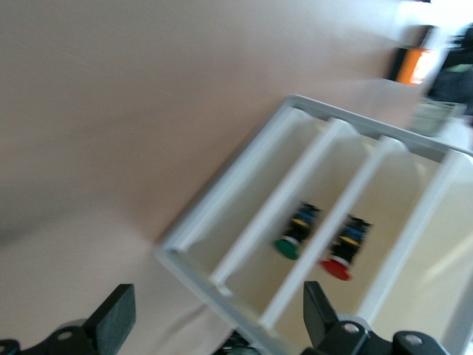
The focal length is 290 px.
**Seen from the wrist camera, if the arm fetches the green push button located at column 310, row 222 and brings it back to the gripper's starting point, is the trip out a move to the left?
a) yes b) no**
b

**If the next step is grabbing the red-capped button located at column 342, row 252, which way, right or left in the camera image, should the gripper head?
a) right b) left**
a

**Between saying the green push button located at column 310, row 222 is on the photo's right and saying it is on the photo's left, which is accurate, the first or the second?
a) the first b) the second**
a

**On a round trip from its current spot to the red-capped button located at column 342, row 252 and back, does the gripper's outbound leg head left in the camera view?
a) yes b) no**
b

